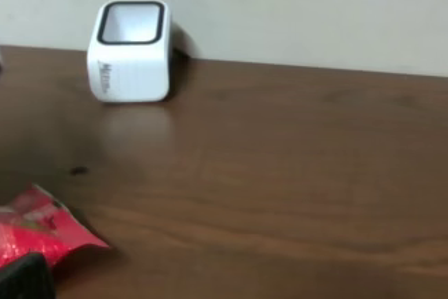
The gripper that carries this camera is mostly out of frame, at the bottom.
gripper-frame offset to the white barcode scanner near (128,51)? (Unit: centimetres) left: 15.4; down: 5.3; forward: 39.6
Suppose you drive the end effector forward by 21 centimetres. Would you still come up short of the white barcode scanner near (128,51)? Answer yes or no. Yes
